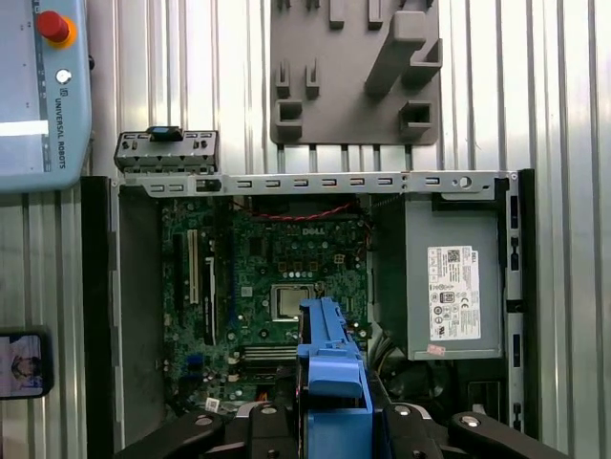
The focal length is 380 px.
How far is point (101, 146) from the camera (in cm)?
46.2
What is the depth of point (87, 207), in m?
0.291
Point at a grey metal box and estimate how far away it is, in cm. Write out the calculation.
Location: (456, 224)
Endpoints: (436, 212), (439, 358)
Size in the image = sqrt((439 - 436)**2 + (358 - 212)**2) = 146 px
Physical size ~ 12.1 cm
Depth = focal length * physical size / size in the image = 380 * 12.1 / 146 = 31.5 cm
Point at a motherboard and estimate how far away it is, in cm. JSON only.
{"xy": [277, 253], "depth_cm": 44.9}
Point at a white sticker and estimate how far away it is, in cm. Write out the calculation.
Location: (451, 281)
Endpoints: (453, 246), (455, 339)
Size in the image = sqrt((455 - 453)**2 + (339 - 246)**2) = 93 px
Physical size ~ 7.8 cm
Depth = focal length * physical size / size in the image = 380 * 7.8 / 93 = 31.9 cm
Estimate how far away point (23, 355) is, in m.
0.448
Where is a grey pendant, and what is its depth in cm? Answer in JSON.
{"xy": [44, 115], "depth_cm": 42.3}
